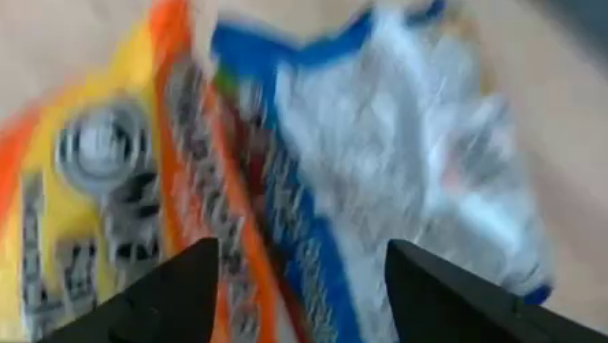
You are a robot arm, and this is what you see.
How far is the fingertip position from the blue-and-white packet seen at x=399, y=137?
(1) 40 mm (2) 57 mm
(2) 57 mm

Which way must you shift to be aligned with the noodle packet seen at x=58, y=206: left or right?
(1) right (2) left
(2) left

